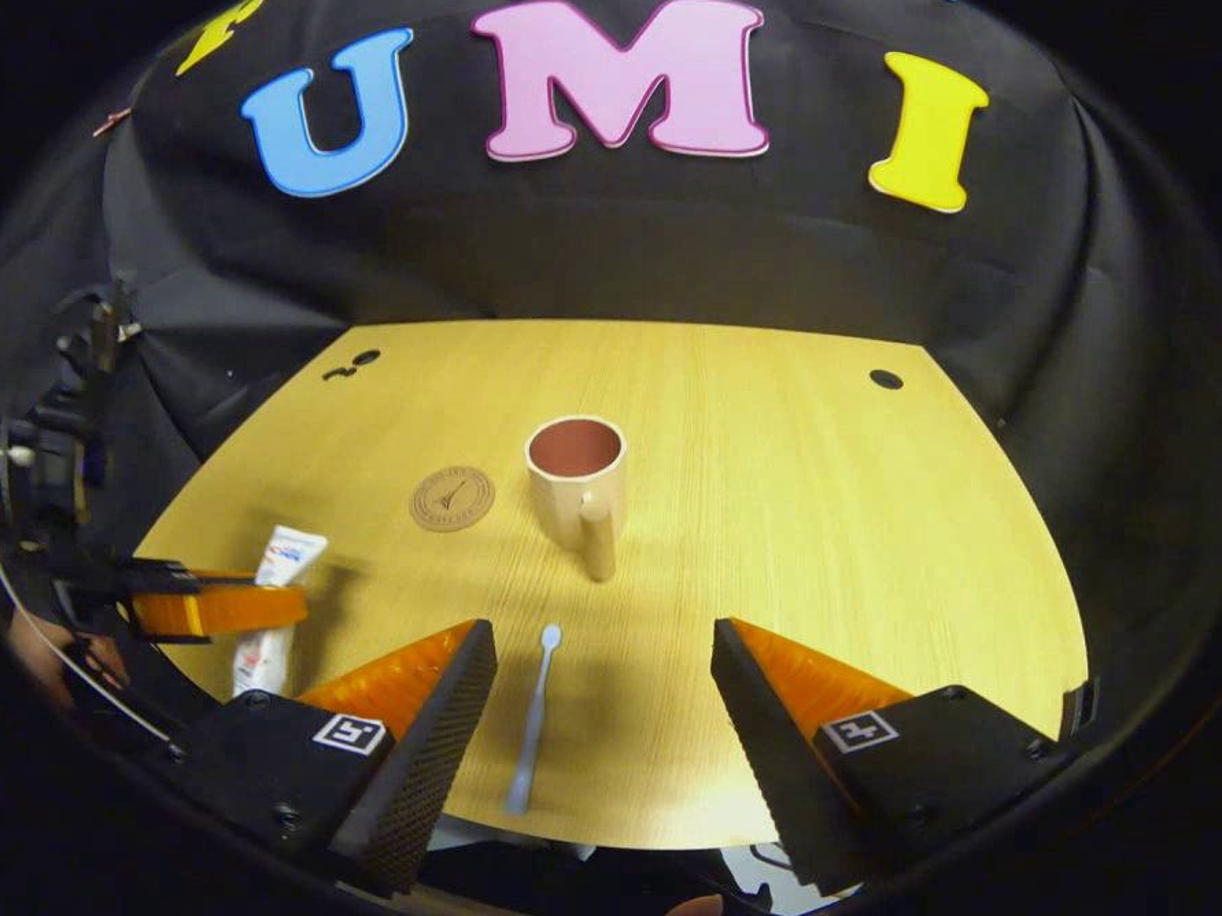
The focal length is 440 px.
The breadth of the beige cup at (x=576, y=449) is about 0.06 meters.
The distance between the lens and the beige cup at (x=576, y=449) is 0.37 meters.
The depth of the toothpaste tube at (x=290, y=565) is 0.23 meters.
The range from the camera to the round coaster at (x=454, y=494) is 0.42 meters.
